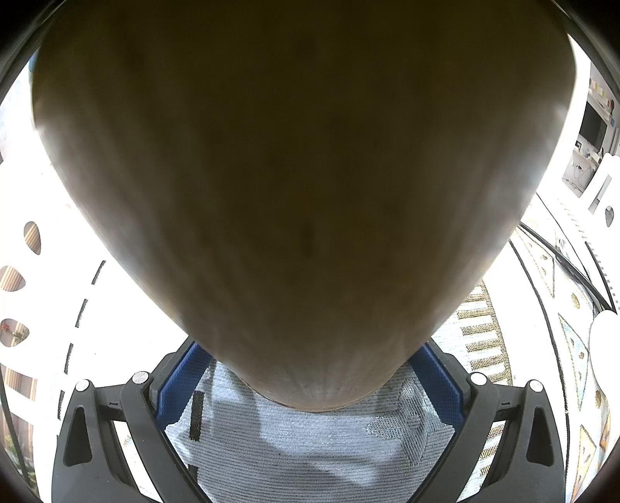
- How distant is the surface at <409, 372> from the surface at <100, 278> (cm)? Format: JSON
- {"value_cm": 22.4}
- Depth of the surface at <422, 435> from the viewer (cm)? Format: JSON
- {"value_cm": 7.7}
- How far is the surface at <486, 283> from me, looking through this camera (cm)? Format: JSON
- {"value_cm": 12.5}
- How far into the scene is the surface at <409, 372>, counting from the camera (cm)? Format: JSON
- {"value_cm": 9.8}
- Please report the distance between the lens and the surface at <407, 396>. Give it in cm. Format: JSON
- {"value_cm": 9.1}
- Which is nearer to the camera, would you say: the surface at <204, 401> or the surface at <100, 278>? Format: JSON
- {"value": "surface at <204, 401>"}
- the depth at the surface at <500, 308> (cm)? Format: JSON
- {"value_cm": 11.2}
